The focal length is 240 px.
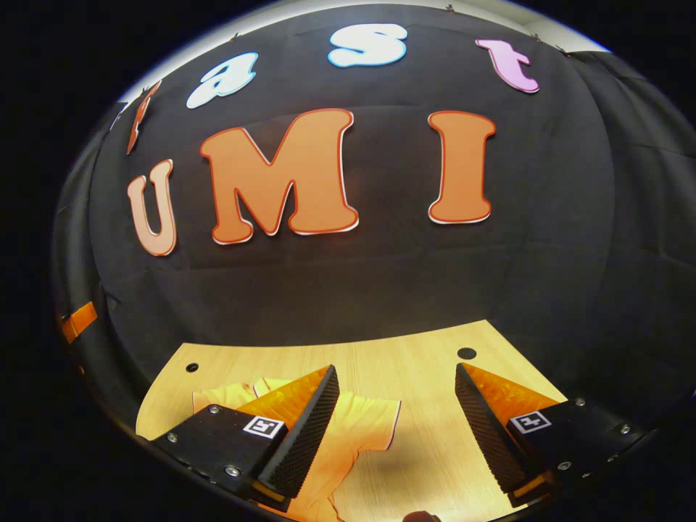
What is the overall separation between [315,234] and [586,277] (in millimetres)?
713

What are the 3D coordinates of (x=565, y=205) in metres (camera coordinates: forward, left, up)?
(0.406, -0.571, 0.182)

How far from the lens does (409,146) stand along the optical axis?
0.423 metres

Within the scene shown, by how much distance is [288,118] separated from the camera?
41.0 cm

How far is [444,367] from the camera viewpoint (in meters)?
0.463

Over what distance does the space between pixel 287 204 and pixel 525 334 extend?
0.827m

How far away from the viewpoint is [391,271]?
0.540 m

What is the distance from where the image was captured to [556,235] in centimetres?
44.7

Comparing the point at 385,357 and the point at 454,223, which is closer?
the point at 454,223

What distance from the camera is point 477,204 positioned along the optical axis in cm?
45.6

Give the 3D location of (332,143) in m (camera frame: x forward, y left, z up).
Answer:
(0.429, 0.043, 0.276)

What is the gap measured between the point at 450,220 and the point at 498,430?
493 millimetres

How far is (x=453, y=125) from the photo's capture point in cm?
39.1

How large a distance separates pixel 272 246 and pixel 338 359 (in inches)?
14.47

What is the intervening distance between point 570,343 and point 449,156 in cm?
69.2

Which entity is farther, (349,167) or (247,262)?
(247,262)

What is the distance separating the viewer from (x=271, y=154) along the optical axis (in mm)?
443

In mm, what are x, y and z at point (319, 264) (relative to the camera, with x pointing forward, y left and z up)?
(539, 67, -8)

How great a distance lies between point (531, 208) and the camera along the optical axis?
447 mm

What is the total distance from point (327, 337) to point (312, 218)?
38.1 centimetres

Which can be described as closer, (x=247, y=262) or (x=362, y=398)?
(x=362, y=398)
